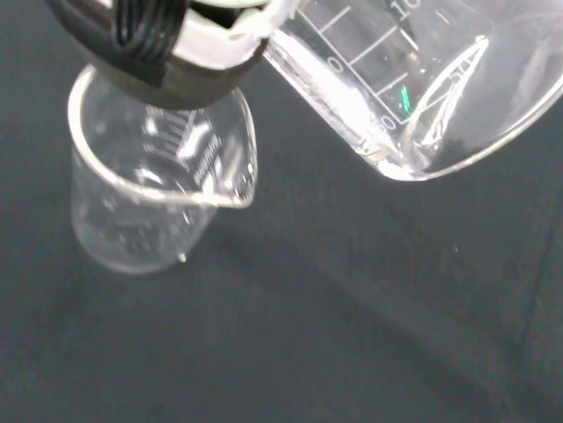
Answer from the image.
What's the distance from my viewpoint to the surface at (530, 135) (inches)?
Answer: 16.5 in
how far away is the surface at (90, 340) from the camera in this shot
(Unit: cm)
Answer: 26.0 cm
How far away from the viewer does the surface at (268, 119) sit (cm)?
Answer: 34.3 cm
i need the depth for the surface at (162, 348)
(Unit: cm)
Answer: 27.0 cm
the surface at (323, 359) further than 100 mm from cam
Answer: yes
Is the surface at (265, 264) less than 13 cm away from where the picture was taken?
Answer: no
